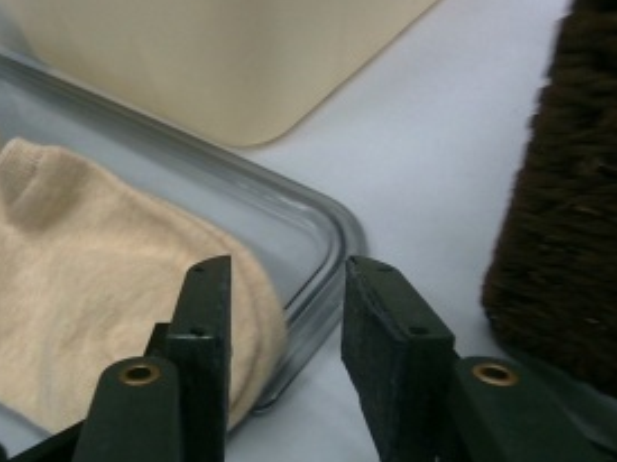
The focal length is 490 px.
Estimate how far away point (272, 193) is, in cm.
18.8
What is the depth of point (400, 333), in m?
0.068
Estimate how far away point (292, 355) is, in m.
0.144
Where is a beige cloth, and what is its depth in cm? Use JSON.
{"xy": [19, 259], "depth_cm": 16.3}
